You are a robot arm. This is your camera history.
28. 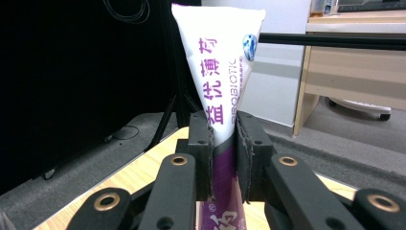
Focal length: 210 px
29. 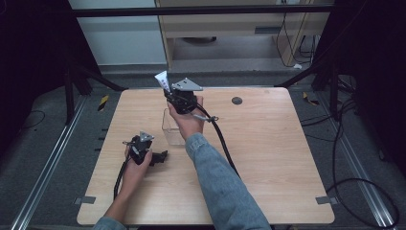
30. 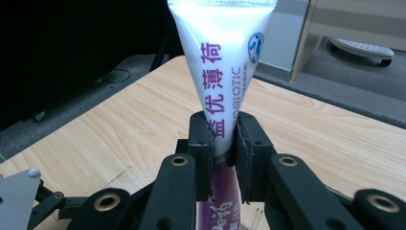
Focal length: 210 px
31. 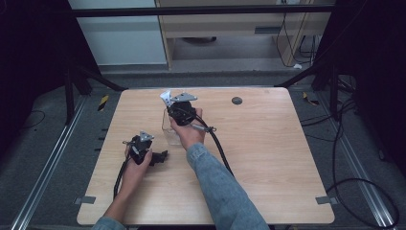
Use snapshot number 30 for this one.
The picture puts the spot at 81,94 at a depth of 1474 mm.
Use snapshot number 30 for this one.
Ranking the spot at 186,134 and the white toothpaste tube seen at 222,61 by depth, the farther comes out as the spot at 186,134.
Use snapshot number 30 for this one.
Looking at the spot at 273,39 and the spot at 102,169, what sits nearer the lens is the spot at 102,169.
